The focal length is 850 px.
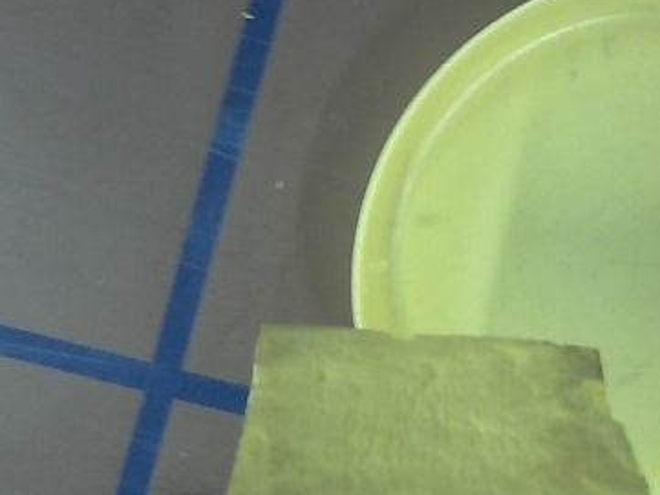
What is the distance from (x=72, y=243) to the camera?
274mm

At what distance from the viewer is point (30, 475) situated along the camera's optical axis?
29.0cm

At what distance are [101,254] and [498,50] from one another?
140 mm

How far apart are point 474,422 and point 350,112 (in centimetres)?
15.4

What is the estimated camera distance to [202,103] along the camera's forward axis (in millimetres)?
264

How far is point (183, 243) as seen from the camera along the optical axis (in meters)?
0.27

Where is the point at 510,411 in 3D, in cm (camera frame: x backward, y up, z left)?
(-13.1, -2.5, -2.8)

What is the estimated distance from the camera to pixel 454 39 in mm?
260

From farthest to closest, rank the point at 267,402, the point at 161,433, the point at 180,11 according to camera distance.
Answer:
the point at 161,433 → the point at 180,11 → the point at 267,402

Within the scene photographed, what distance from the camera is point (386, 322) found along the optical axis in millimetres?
266

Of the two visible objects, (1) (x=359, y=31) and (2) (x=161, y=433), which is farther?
(2) (x=161, y=433)

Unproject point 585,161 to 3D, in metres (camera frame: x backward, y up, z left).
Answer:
(-0.265, 0.027, -0.081)

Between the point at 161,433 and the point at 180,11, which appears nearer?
the point at 180,11

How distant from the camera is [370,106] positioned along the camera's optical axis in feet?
0.87

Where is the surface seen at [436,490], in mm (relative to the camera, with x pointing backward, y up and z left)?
(-115, -32, -14)

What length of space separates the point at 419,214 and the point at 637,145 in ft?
0.24

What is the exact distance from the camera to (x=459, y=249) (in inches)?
10.62

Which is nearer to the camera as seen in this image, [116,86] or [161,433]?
[116,86]

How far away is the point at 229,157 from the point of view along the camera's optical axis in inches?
10.54

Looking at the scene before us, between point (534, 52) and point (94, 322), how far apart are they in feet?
0.54

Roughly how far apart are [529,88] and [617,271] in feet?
0.22

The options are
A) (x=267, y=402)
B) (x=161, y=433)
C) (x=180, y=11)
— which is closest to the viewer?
(x=267, y=402)
